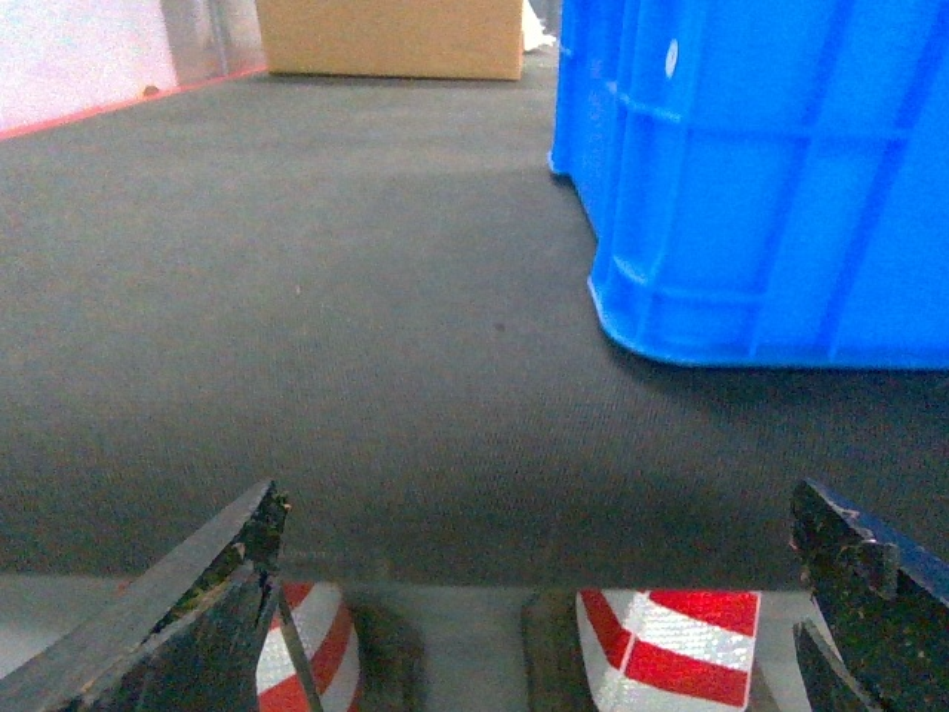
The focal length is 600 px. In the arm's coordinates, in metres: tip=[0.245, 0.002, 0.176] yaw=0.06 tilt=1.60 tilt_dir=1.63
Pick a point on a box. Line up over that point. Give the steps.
Box: at (770, 193)
Going straight down, the gripper lands at: (533, 697)
Error right in the picture ≈ 0.083 m
Error up in the picture ≈ 0.118 m
Picture right, in the arm's axes = (cos(yaw), sin(yaw)) = (cos(0.06), sin(0.06)) = (0.998, 0.060)
Picture up, in the arm's axes = (-sin(yaw), cos(yaw)) = (-0.060, 0.998)
Move = error right · picture right + error up · picture up = 0.083 · (0.998, 0.060) + 0.118 · (-0.060, 0.998) = (0.076, 0.123) m
Target = tip + move = (0.245, 0.002) + (0.076, 0.123) = (0.321, 0.125) m
Distance to move = √(0.076² + 0.123²) = 0.145 m
Lined up before moving (within 0.02 m)? 0.145 ≥ 0.02, so no
